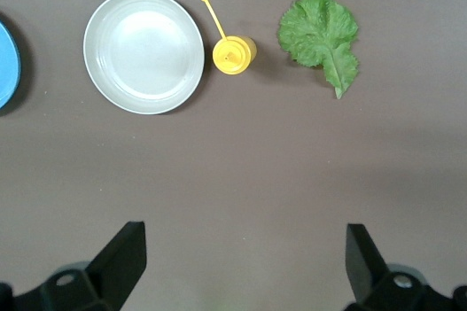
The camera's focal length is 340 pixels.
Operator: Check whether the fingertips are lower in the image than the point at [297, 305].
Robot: no
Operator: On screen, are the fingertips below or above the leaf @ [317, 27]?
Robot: below
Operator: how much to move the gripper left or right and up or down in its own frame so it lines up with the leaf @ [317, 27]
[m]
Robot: 0.087 meters to the right and 0.139 meters up
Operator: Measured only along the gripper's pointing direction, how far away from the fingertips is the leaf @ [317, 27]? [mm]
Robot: about 392 millimeters
